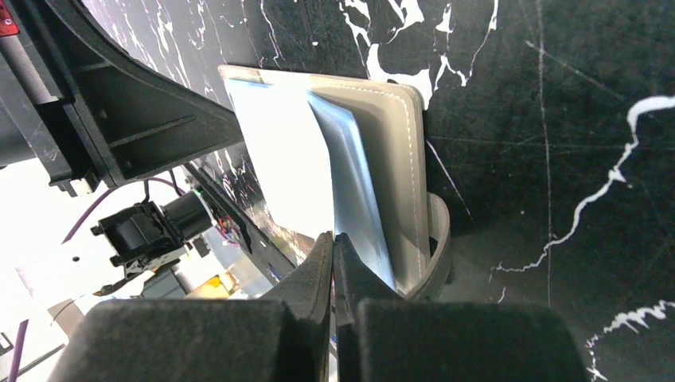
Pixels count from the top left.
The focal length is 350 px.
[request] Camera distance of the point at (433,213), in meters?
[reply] The estimated depth of the point at (433,213) from the camera is 0.132 meters.
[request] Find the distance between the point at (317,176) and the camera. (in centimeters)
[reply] The camera sees the point at (317,176) at a depth of 18.0 centimeters.
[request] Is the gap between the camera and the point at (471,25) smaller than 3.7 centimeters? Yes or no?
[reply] No.
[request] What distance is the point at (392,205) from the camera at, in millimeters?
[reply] Relative to the camera, the point at (392,205) sits at a depth of 146 millimeters.
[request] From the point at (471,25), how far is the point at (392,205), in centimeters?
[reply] Measured in 3D, the distance from the point at (471,25) to the point at (392,205) is 7.8 centimeters.
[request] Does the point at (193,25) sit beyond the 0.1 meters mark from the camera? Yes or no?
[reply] Yes.
